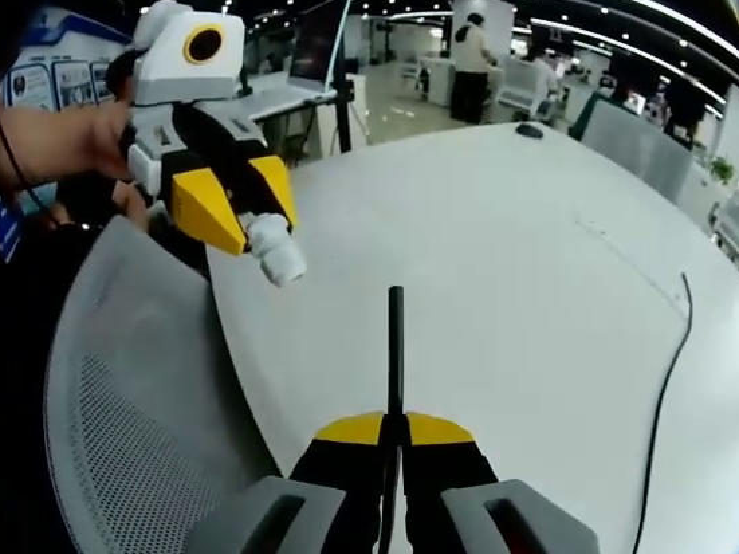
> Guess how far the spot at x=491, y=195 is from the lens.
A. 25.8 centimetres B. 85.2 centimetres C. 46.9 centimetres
C
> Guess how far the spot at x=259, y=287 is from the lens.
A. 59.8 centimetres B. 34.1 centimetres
B
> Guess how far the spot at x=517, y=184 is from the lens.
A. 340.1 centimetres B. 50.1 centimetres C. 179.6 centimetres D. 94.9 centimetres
B
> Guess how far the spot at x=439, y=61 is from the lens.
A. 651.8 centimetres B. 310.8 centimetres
B
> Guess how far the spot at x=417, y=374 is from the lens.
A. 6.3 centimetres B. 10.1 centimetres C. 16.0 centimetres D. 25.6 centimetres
D
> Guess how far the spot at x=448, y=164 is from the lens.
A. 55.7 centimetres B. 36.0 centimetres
A
